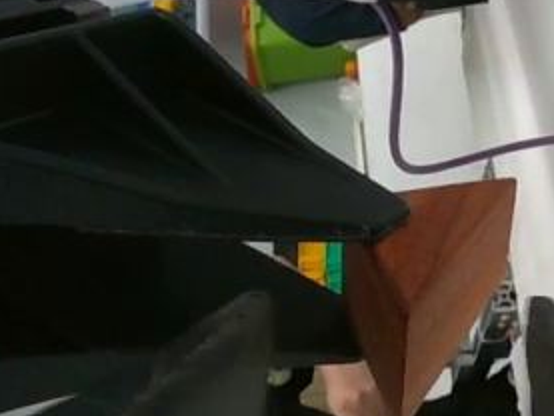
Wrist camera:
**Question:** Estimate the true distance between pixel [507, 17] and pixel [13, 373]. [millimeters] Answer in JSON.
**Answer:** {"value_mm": 745}

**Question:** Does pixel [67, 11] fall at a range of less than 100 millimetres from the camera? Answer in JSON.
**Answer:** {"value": false}

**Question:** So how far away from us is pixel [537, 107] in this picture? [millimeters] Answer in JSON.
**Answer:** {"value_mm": 722}

